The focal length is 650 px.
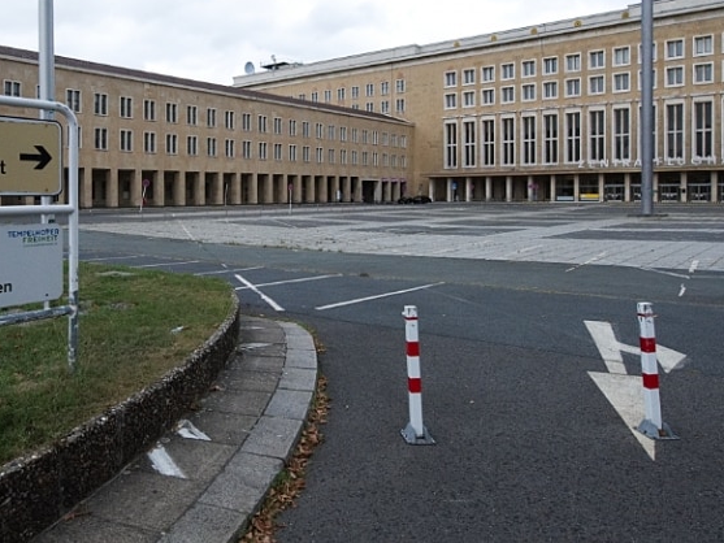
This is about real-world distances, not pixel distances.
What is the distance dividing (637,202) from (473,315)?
7820cm

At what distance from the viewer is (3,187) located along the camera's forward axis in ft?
14.1

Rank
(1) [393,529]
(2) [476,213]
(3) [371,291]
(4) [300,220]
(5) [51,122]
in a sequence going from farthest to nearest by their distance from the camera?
(2) [476,213]
(4) [300,220]
(3) [371,291]
(5) [51,122]
(1) [393,529]

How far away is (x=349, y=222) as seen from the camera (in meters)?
37.8

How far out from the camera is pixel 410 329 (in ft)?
15.9

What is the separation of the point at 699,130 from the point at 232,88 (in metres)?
53.0

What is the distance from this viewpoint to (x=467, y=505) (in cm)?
389

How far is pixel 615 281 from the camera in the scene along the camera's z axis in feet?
45.4

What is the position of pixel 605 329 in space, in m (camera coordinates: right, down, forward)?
(2.97, 0.69, 8.81)

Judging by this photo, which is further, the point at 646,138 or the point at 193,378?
the point at 646,138

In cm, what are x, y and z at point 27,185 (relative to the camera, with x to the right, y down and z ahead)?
(-251, -64, 451)

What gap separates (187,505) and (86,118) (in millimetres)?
57459

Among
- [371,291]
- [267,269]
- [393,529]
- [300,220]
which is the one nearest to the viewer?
[393,529]

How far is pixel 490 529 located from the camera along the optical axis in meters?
3.64

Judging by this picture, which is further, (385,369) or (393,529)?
(385,369)

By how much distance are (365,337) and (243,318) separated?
1.77m

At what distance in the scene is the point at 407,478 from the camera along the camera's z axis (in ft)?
13.8

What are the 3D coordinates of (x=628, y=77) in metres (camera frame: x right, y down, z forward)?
(31.42, -23.61, 82.17)

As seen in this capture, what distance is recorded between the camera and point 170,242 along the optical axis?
22.6m

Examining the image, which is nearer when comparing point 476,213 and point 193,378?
point 193,378

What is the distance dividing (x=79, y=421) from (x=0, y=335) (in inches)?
120

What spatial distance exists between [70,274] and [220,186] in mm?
67118

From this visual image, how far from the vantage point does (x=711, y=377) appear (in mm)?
6767
